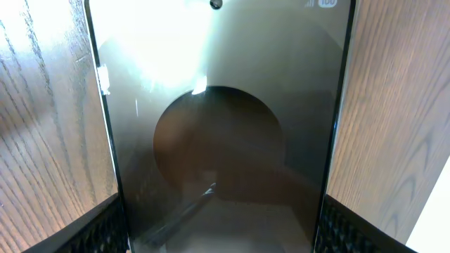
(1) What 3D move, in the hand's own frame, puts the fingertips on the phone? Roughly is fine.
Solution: About 1 cm left, 6 cm up and 1 cm forward.
